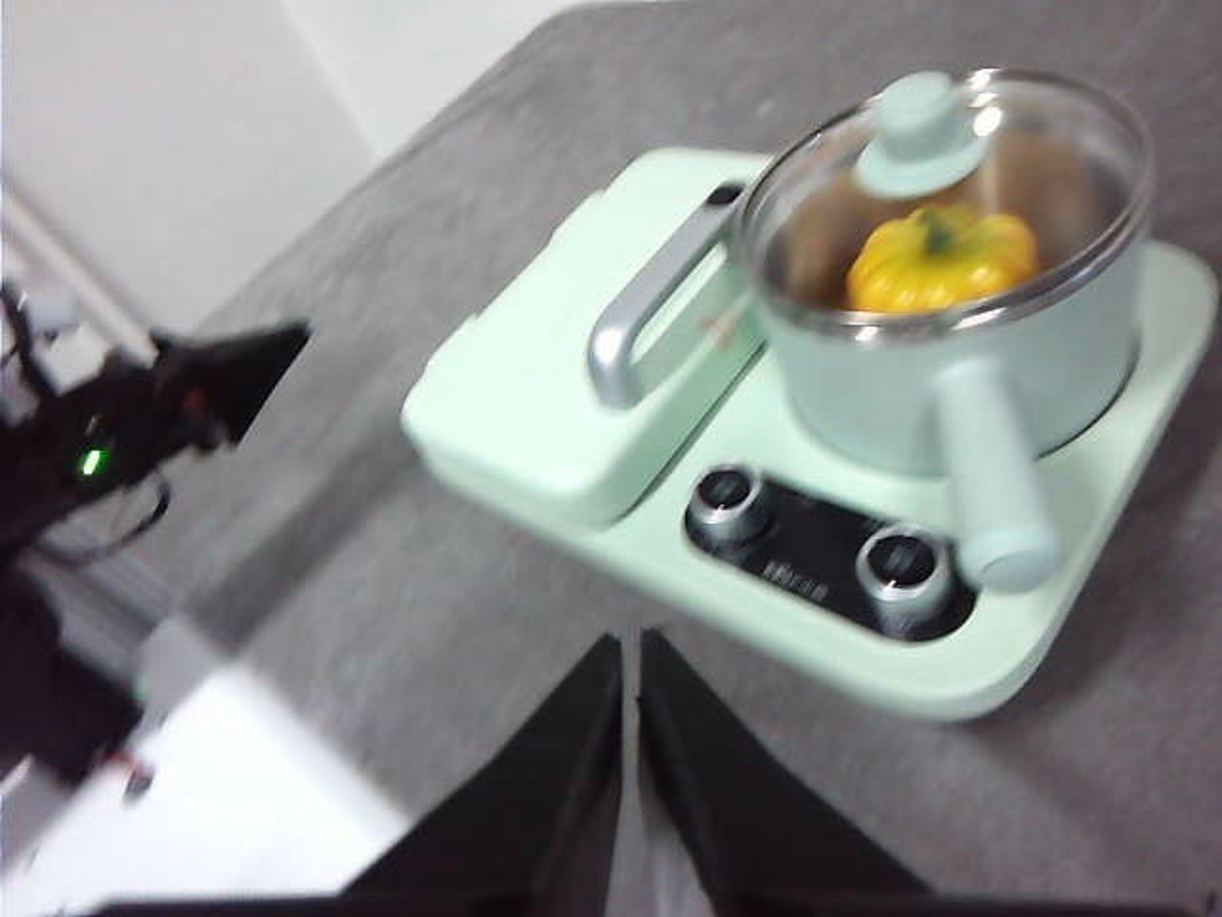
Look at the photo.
Should a rope on the glossy yellow pumpkin be pulled rightwards to centre it in the frame?
1) no 2) yes
1)
Suppose another picture is butted against this photo's right edge. Is the glossy yellow pumpkin nearer that shared border than the opposite edge?
1) no 2) yes
2)
Which thirds line could the lid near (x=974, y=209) reach without crossing the centre of the frame: right or left?
1) left 2) right
2)
